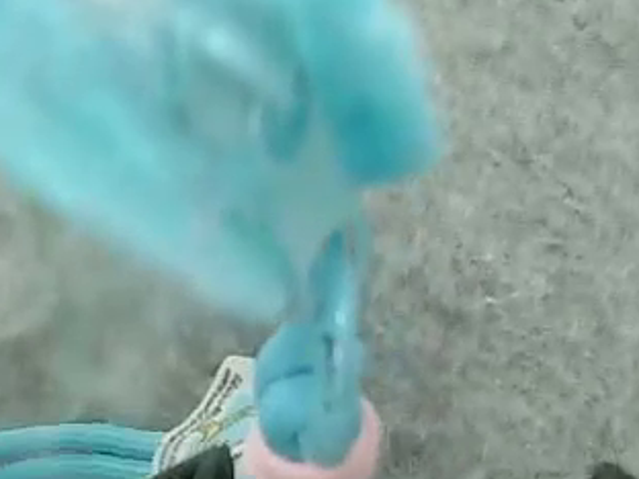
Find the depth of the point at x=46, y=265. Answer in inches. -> 9.3 inches
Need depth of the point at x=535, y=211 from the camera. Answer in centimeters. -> 27.0 centimeters
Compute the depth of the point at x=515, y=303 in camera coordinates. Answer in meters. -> 0.250 meters
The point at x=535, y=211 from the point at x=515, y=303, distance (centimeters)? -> 3.3 centimeters
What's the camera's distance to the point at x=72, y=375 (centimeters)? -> 22.0 centimeters
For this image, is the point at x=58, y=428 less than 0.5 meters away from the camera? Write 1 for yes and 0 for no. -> 1
